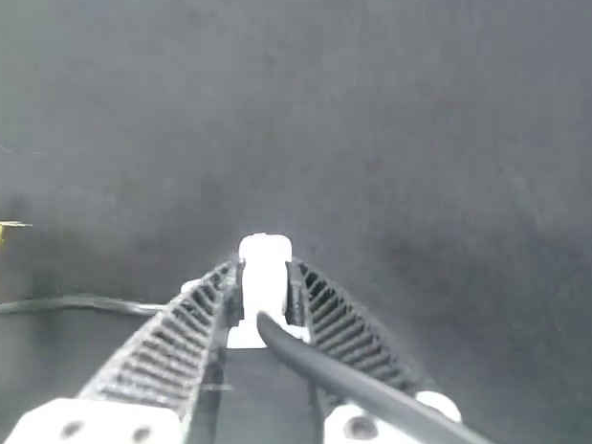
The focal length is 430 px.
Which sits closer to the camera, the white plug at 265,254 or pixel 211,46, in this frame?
It looks like the white plug at 265,254 is nearer.
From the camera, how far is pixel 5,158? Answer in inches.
Depth: 8.5 inches.
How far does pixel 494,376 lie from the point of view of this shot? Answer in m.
Estimated at 0.188 meters.
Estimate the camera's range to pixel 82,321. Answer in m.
0.207 meters, roughly.
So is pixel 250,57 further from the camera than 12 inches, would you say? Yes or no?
No
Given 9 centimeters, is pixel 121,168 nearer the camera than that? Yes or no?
No
